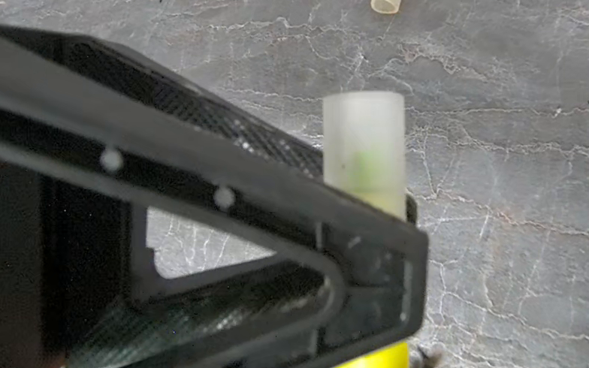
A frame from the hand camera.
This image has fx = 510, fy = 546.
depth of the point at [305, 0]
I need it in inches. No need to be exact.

~12 inches.

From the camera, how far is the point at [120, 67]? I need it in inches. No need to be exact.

~4 inches.

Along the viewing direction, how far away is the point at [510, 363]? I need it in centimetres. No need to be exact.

~19 centimetres.

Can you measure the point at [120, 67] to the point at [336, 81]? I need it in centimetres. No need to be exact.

~17 centimetres.

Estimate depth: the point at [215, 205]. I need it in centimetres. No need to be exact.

~8 centimetres.

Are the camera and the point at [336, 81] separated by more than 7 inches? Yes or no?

Yes.

